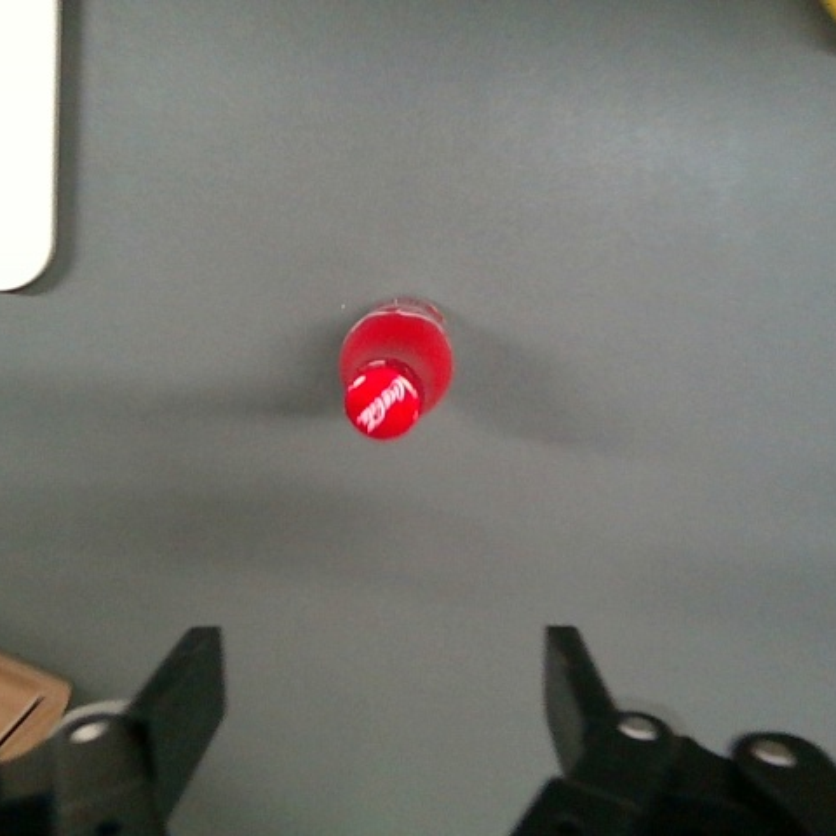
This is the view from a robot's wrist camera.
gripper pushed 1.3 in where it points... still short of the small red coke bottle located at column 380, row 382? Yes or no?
yes
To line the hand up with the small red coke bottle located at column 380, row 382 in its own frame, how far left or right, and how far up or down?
left: 0.1 in; up: 2.2 in
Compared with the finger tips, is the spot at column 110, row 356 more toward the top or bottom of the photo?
top
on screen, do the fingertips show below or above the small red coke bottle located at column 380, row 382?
below
